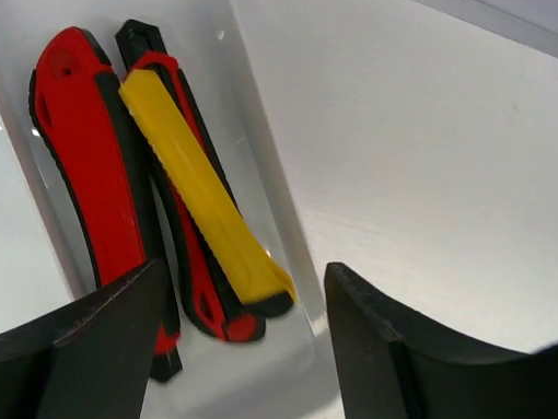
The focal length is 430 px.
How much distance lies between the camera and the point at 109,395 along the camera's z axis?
9.5 cm

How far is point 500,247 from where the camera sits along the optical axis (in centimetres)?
27.4

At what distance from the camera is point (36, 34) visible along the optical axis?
0.597ft

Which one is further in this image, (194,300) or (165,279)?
(194,300)

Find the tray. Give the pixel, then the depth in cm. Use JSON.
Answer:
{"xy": [250, 160], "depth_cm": 21.6}

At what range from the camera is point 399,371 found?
0.07 meters

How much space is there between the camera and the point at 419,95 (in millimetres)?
251

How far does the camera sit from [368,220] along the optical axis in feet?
0.80

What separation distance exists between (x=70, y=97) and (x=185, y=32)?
0.206 feet

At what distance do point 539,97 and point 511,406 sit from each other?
0.940 ft

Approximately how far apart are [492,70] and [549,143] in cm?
6.4

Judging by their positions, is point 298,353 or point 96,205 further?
point 298,353

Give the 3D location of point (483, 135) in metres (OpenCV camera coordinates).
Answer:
(0.125, -0.045, 0.266)

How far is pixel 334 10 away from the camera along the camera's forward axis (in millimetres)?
233

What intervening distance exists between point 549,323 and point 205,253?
243 mm

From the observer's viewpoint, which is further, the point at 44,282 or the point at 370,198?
the point at 370,198

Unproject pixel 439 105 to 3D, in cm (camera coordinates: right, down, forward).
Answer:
(9.4, -6.1, 25.5)

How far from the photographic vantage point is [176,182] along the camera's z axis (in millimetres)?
180
